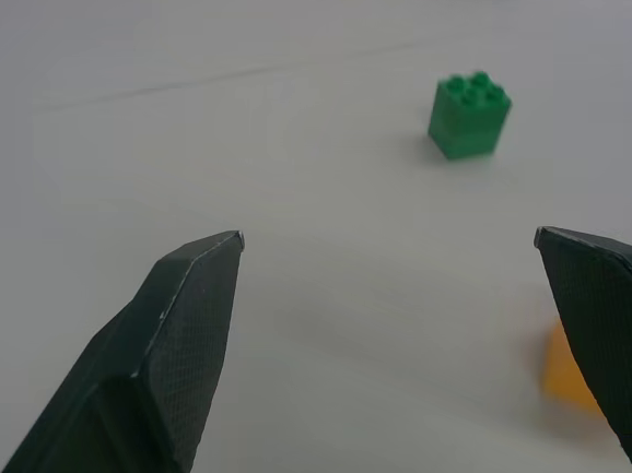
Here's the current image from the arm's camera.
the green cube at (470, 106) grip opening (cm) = 3.9
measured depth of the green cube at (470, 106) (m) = 0.227
